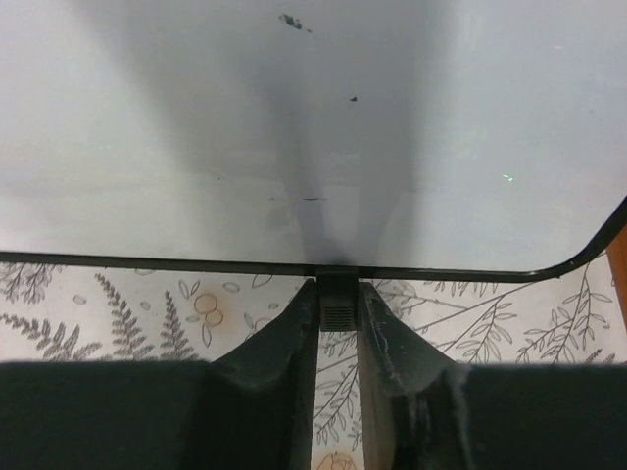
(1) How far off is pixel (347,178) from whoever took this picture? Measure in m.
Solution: 0.11 m
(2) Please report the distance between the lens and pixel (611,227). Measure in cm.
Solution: 12 cm
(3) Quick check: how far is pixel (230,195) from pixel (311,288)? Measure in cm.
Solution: 4 cm
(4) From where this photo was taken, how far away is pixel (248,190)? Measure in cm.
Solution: 12 cm
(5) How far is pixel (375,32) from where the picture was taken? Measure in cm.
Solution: 8 cm
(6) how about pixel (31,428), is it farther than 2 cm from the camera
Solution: Yep
